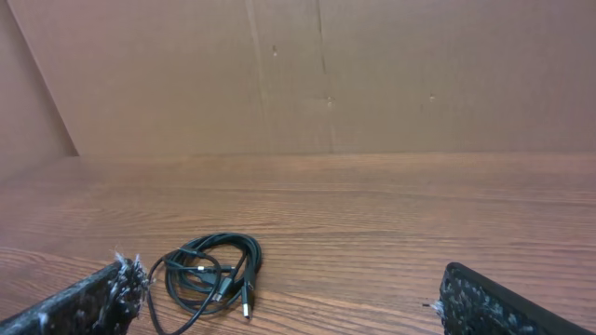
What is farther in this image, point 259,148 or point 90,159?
point 90,159

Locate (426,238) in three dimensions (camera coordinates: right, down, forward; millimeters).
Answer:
(163, 90, 372)

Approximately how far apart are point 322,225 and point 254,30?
41.1 cm

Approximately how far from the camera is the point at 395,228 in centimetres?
39.8

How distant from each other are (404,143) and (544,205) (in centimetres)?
25.3

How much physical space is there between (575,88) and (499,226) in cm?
29.6

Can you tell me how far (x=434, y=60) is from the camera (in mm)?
522

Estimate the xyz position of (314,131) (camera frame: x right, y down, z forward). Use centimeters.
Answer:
(4.1, -7.4, 65.3)

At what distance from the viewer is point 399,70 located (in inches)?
21.55

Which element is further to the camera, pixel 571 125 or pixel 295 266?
pixel 571 125

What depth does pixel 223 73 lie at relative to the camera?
2.173 feet

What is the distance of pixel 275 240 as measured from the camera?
0.415m

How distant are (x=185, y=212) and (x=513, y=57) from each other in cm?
60.2

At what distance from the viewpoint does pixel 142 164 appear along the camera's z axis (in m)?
0.788

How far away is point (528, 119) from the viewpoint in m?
0.515

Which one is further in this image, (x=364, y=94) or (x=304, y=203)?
(x=364, y=94)

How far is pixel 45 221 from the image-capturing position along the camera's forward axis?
0.577 metres

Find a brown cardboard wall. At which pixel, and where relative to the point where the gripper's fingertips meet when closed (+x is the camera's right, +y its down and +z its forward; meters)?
(373, 75), offset (0.148, -0.203, 0.470)
